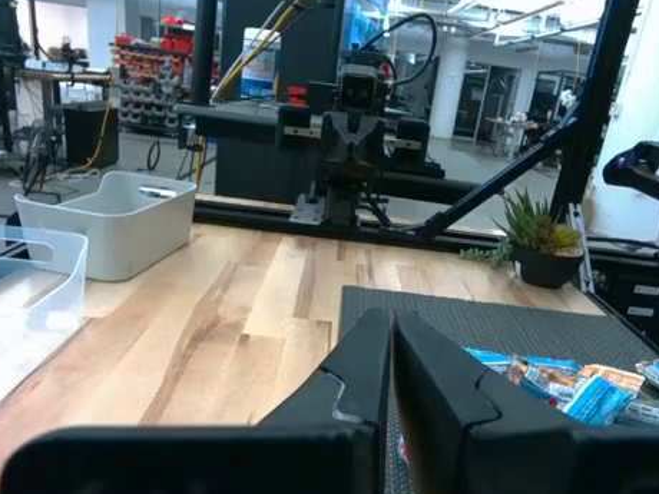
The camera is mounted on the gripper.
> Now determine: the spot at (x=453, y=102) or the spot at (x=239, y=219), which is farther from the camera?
The farther one is the spot at (x=453, y=102).
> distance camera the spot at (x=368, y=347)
Roughly 8.3 cm from the viewpoint.
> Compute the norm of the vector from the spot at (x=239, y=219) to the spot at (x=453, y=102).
Roughly 351.6 cm in a straight line.
